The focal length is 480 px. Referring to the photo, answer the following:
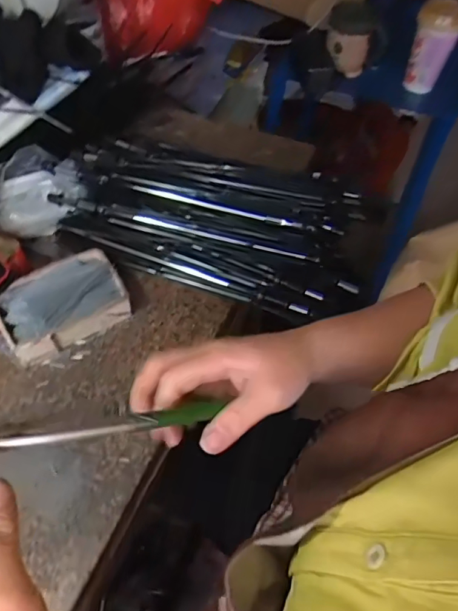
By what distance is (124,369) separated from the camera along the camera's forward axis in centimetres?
49.5

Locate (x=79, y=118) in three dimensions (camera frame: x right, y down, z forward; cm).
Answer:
(-24.3, -30.3, 78.0)

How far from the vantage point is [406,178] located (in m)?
1.468

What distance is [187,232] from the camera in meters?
0.556

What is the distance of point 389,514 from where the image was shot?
0.249 meters

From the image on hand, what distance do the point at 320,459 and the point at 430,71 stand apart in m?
0.865

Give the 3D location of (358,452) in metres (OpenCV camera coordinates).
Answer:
(0.076, 0.086, 0.284)

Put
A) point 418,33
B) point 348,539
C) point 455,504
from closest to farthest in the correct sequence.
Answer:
1. point 455,504
2. point 348,539
3. point 418,33

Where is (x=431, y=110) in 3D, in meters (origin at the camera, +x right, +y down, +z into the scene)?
(0.419, -0.404, 1.010)

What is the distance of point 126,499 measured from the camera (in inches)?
16.64

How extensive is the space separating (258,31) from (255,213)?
68.3 centimetres

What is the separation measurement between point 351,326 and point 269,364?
0.279 feet

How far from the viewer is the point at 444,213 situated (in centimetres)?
164.9

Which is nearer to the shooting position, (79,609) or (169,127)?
(79,609)

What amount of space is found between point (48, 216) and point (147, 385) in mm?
362

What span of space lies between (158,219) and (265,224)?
124mm

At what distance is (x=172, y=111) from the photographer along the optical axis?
0.770m

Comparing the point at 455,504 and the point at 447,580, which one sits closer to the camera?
the point at 447,580

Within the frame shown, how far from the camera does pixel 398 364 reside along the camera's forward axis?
1.233ft

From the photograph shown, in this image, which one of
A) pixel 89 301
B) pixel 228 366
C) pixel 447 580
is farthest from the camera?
pixel 89 301

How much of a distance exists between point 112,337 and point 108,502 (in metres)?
0.172

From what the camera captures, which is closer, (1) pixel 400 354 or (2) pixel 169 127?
(1) pixel 400 354

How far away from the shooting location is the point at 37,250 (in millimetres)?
591
